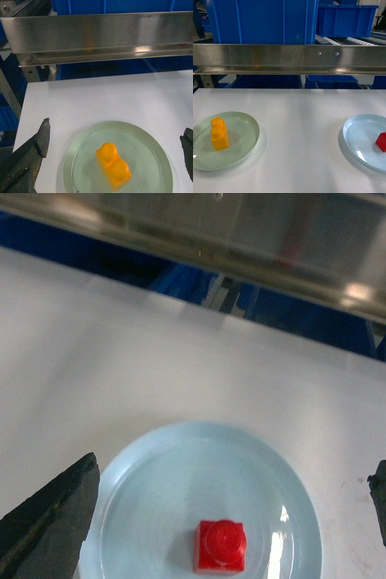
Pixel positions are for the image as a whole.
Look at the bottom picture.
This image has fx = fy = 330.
Guess how far the point at (249, 342) is from the lens. [inches]
Answer:
15.6
What's the depth to the red block at (220, 544)? [inches]
Answer:
7.8
The point at (133, 531) is how far from the camera? [inches]
Answer:
9.9
I'd like the distance from the camera to the point at (145, 446). [inches]
Answer:
11.1
Distance of the point at (50, 422) from the lens? [inches]
Answer:
11.9
What depth would a depth sensor at the camera report for the point at (65, 399)? [inches]
Answer:
12.6
depth of the point at (263, 562)
[inches]
Answer:
9.7
Depth estimate for the point at (297, 359), please. [inches]
Answer:
15.3
